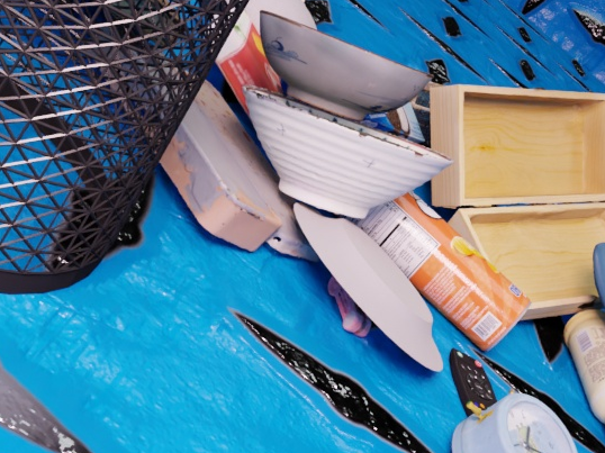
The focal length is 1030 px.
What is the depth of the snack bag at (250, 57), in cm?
93.7
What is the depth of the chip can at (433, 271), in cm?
92.0
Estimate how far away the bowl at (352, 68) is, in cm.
83.1
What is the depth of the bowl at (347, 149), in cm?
82.5
